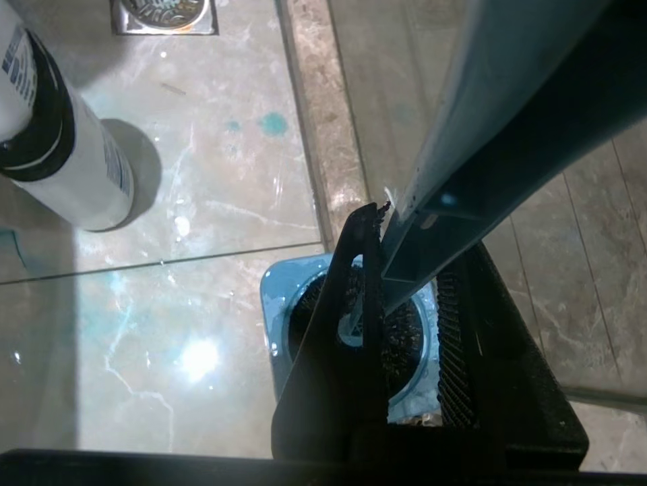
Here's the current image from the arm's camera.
Q: Determine whether the light-blue brush holder near [283, 298] or the spot at pixel [261, 63] is closer to the camera.
A: The light-blue brush holder near [283, 298].
Q: Depth of the spot at pixel [87, 206] from the viewer in centimetres?
A: About 33.3 cm.
Q: Which is closer: the spot at pixel [284, 308], the spot at pixel [145, 320]?
A: The spot at pixel [284, 308].
Q: From the spot at pixel [87, 206], how far is the light-blue brush holder near [283, 298] in centimetres?
A: About 18.1 cm.
